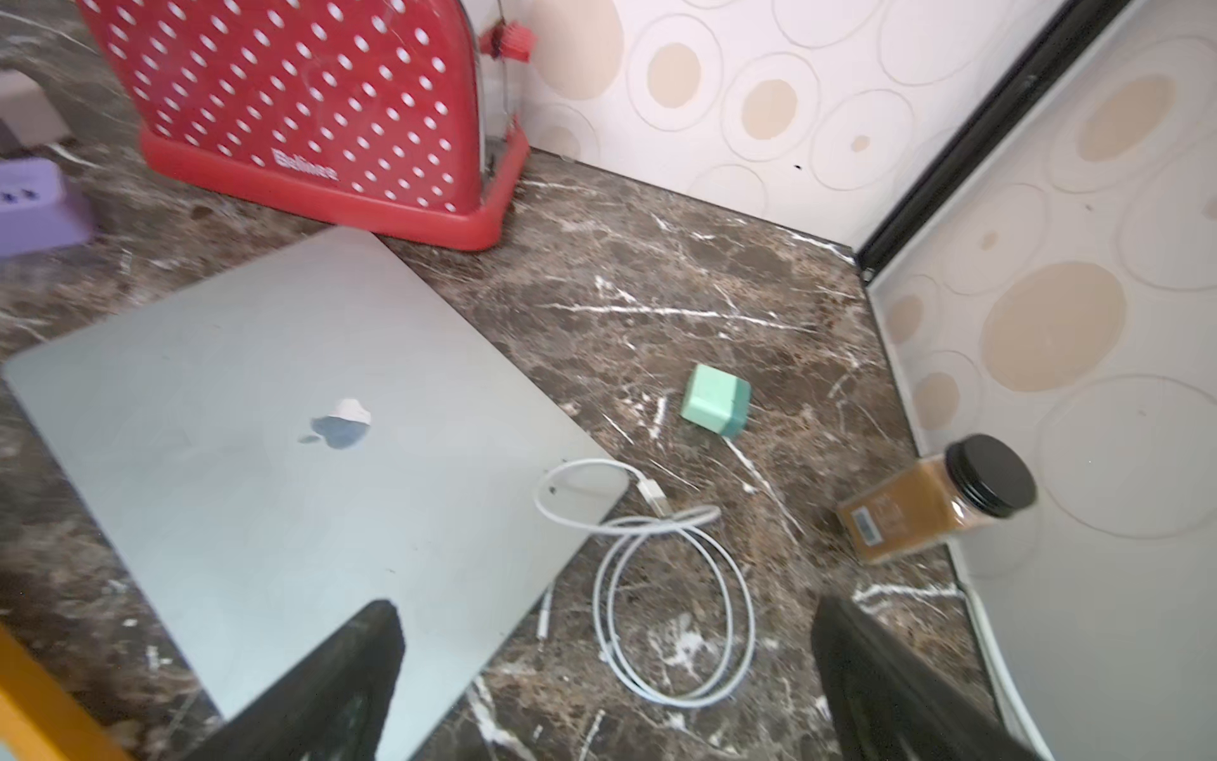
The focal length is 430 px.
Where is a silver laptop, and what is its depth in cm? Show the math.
Location: (263, 429)
Edge pixels: (122, 312), (492, 656)
Size in the image = √((492 - 122)² + (656 - 312)²) = 505 px
Actual size ≈ 30.4 cm
Distance = focal length × actual size / size in the image = 430 × 30.4 / 505 = 25.9 cm
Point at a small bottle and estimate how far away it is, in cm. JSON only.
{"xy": [935, 501], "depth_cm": 24.8}
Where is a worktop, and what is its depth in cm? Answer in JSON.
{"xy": [658, 297], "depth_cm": 41.0}
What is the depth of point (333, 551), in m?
0.224
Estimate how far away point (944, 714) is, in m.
0.062
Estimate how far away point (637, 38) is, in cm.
44.8
